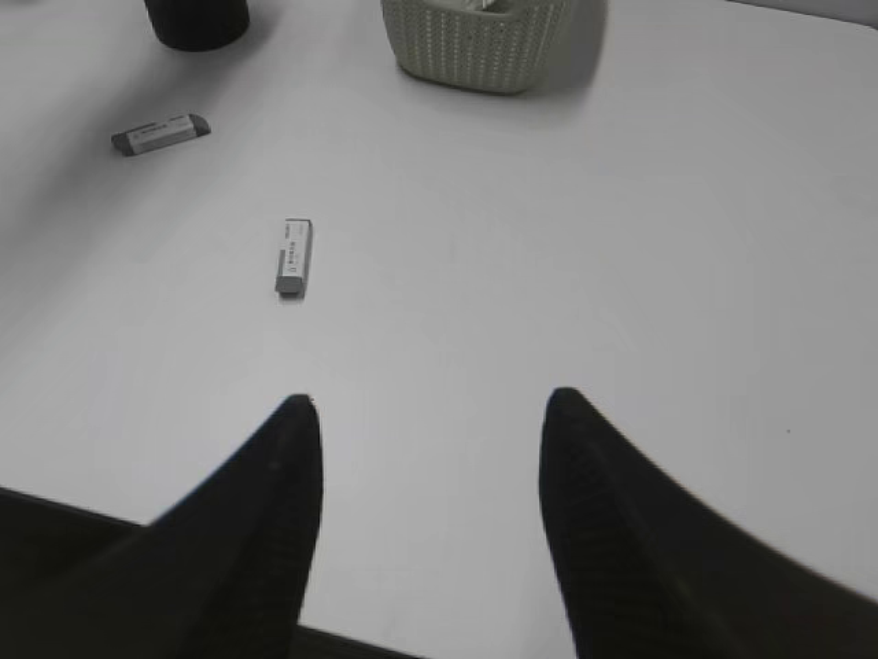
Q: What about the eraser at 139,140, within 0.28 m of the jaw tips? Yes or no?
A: No
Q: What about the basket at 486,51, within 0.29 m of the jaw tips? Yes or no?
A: No
